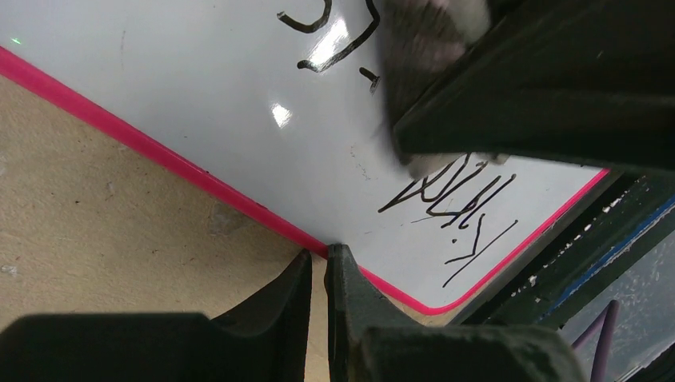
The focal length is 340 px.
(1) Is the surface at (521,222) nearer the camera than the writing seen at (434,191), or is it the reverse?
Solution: The writing seen at (434,191)
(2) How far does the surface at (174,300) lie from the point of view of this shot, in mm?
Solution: ~135 mm
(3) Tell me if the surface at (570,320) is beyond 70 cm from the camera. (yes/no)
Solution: No
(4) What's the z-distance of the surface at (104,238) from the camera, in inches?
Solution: ~4.4 in
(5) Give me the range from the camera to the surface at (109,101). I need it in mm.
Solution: ~89 mm
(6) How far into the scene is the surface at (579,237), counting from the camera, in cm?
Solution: ~23.9 cm
